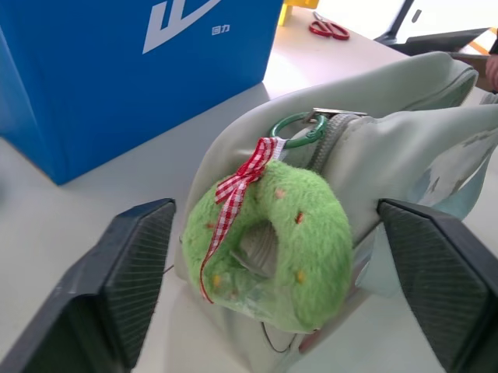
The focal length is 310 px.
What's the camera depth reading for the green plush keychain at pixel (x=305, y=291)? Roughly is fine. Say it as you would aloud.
Eighty-eight millimetres

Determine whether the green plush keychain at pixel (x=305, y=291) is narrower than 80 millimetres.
Yes

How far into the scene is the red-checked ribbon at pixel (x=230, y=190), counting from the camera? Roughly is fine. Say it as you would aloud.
One hundred seven millimetres

